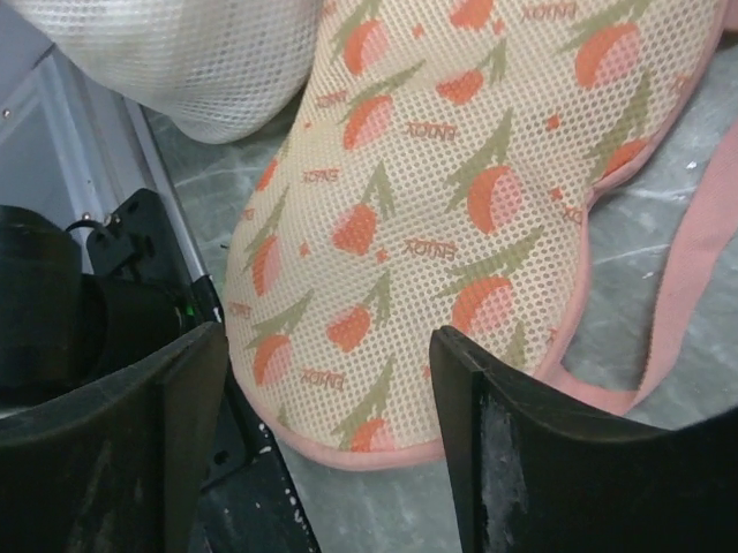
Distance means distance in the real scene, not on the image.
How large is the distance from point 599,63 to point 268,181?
0.160 meters

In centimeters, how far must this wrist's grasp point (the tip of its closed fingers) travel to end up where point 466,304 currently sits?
7.6

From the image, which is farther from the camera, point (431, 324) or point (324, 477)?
point (324, 477)

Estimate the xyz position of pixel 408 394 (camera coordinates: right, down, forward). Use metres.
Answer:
(0.016, 0.048, 0.205)

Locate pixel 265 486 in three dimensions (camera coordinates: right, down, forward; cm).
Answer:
(-5.8, 11.7, 27.4)

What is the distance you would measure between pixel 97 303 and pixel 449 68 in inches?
8.15

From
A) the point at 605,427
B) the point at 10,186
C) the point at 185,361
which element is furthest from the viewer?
the point at 10,186

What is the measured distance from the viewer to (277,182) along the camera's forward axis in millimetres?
252

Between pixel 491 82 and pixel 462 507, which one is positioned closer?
pixel 462 507

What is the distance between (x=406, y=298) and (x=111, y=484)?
0.498 ft

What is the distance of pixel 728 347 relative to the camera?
0.203 meters

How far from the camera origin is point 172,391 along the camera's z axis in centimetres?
10.2

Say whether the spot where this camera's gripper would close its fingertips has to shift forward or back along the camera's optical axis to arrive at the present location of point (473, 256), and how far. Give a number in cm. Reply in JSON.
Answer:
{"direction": "forward", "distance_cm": 5.7}

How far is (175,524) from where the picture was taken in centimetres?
10.4

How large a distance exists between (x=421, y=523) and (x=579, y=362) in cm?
10.6

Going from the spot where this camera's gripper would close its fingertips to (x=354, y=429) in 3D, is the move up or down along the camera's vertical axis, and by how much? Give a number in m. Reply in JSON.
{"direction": "down", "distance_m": 0.047}

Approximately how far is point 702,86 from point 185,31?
0.770ft

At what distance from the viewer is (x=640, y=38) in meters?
0.202

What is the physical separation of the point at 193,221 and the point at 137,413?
0.261 m

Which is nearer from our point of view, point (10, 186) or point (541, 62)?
point (541, 62)

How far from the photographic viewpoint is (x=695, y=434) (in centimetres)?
4.1

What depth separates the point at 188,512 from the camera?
114 mm

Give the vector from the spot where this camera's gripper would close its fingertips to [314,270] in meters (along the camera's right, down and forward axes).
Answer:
(-0.013, -0.021, 0.079)

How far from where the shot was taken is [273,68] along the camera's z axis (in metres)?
0.267

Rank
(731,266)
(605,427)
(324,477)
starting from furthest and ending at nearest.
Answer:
(324,477) > (731,266) > (605,427)

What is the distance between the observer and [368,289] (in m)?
0.220

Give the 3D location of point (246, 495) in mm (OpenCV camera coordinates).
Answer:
(-70, 124, 278)
